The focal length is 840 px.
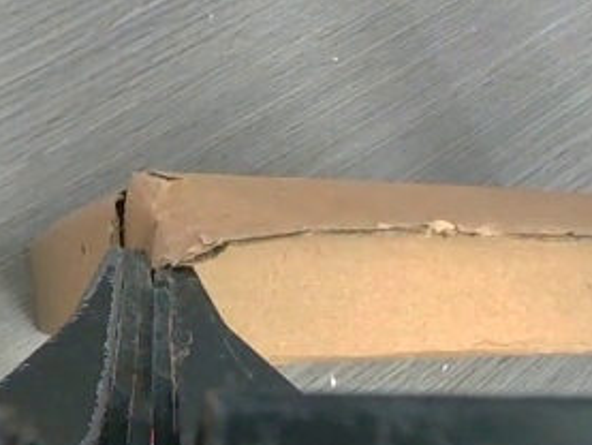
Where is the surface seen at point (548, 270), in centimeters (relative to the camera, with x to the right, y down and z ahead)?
(5.2, 1.0, 18.7)

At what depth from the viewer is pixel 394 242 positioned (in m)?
0.170

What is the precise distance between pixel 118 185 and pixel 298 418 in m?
0.258

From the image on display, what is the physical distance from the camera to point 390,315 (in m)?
0.170

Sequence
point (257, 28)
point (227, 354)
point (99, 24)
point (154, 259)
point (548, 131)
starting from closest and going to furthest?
1. point (227, 354)
2. point (154, 259)
3. point (99, 24)
4. point (257, 28)
5. point (548, 131)

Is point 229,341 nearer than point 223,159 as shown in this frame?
Yes

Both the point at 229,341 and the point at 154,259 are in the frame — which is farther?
the point at 154,259

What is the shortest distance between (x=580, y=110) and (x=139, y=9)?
0.202 metres

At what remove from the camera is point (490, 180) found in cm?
35.9

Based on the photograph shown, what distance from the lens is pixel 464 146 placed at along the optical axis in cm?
35.4

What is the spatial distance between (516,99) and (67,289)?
0.724ft

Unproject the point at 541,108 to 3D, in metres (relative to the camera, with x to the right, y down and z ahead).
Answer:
(0.104, -0.049, 0.375)

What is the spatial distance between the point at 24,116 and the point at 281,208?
5.70 inches

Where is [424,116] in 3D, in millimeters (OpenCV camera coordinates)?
(50, -43, 347)

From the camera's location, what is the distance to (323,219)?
163mm

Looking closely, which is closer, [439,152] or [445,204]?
[445,204]

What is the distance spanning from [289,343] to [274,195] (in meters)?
0.029

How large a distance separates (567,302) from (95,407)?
0.134 metres

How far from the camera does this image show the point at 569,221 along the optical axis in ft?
0.625

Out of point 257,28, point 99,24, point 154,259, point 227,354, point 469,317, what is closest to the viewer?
point 227,354

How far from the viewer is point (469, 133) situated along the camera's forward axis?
0.356 m

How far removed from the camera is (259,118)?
1.026 feet

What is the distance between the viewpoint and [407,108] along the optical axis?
1.127 ft
